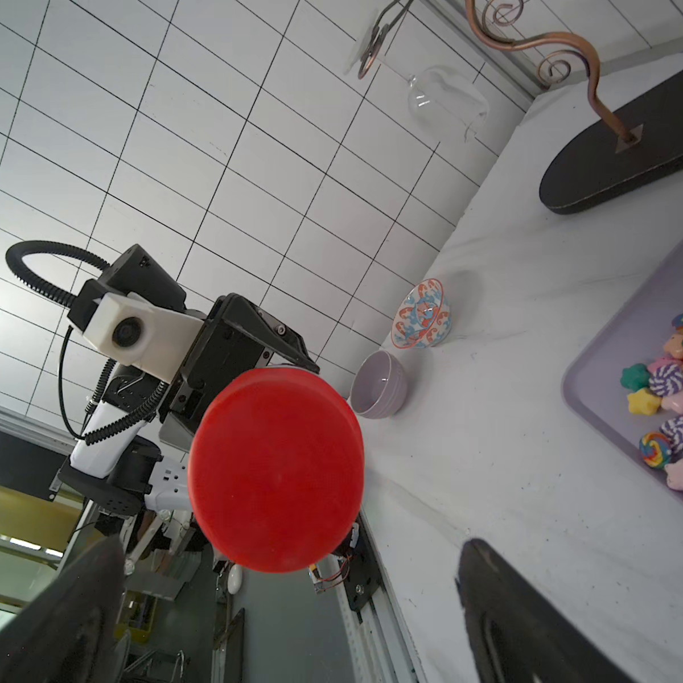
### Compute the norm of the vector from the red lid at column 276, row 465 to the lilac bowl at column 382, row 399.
roughly 51.3 centimeters

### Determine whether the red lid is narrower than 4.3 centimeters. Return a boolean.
false

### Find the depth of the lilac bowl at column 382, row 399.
roughly 61.6 centimeters

